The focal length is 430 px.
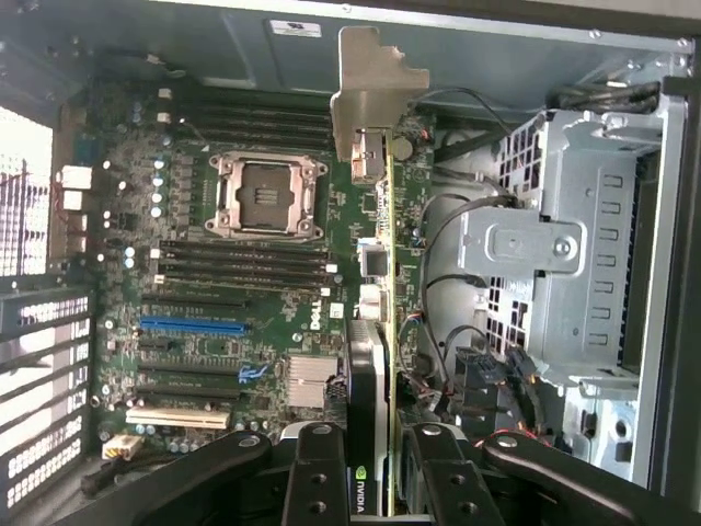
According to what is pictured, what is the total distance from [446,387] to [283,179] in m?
0.224

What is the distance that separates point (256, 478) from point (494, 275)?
24.9cm

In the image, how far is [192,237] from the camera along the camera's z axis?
1.232ft

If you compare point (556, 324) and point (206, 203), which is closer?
point (556, 324)

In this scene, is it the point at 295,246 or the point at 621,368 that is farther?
the point at 295,246

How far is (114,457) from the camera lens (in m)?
0.338

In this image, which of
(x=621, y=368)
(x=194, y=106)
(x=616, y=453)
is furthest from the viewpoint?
(x=194, y=106)

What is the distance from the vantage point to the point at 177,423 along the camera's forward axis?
0.368 m

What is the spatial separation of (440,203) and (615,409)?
20.9 centimetres

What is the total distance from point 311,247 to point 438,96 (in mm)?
165

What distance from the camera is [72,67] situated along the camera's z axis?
0.307 meters

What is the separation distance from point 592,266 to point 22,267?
412 millimetres

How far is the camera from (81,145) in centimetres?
36.2

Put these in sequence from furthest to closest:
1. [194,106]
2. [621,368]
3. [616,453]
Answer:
[194,106] → [621,368] → [616,453]

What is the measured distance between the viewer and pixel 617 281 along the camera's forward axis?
30.7 cm

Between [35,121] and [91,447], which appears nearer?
[35,121]

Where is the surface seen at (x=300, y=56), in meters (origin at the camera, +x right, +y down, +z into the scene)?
(-0.035, -0.150, 0.304)

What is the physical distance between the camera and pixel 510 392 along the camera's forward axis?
303 millimetres

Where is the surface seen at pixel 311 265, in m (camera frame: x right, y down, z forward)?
(-0.033, -0.002, 0.374)

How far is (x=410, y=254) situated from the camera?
0.383 metres

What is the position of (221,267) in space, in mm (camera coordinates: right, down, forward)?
(-111, 0, 374)

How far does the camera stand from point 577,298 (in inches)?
12.10

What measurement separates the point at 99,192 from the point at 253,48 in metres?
0.183
